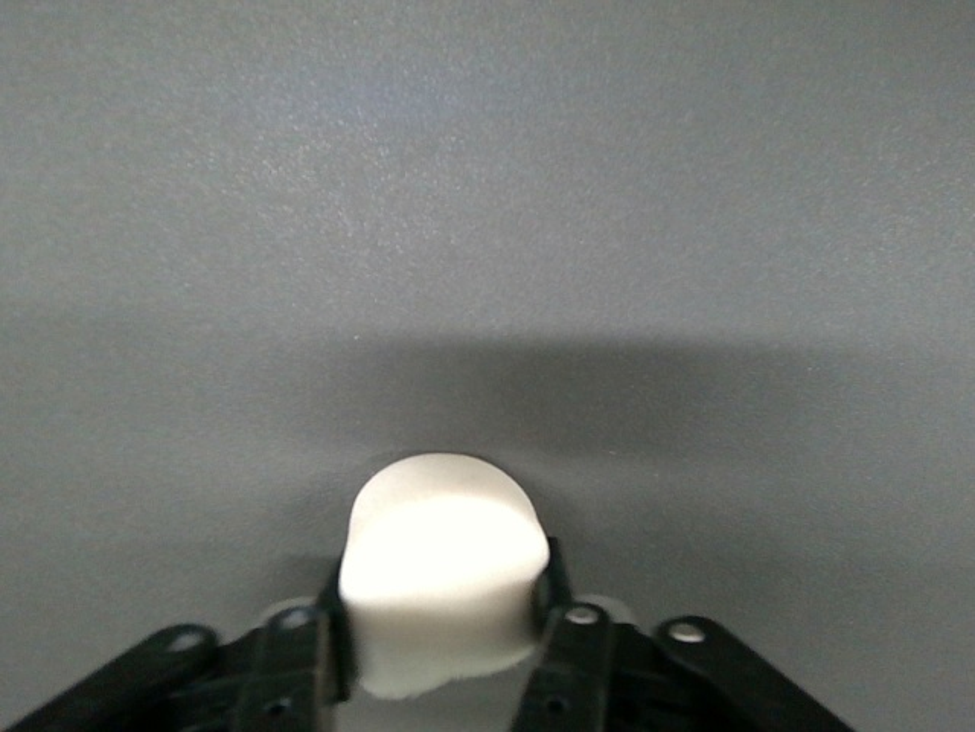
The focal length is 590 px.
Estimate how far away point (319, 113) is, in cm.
14.4
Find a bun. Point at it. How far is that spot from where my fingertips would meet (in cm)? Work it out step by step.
Where the fingertips would meet: at (455, 595), depth ≈ 16.4 cm
Bun: at (442, 572), depth ≈ 12.3 cm
Forward = object depth - fingertip depth = 12.3 - 16.4 = -4.1 cm
Right of the fingertips ≈ 0.0 cm
Down from the fingertips ≈ -2.1 cm
Total distance = √(forward² + right² + down²) = √((-4.1)² + 0.0² + (-2.1)²) = 4.6 cm
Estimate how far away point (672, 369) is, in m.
0.16
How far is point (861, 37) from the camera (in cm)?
14.3
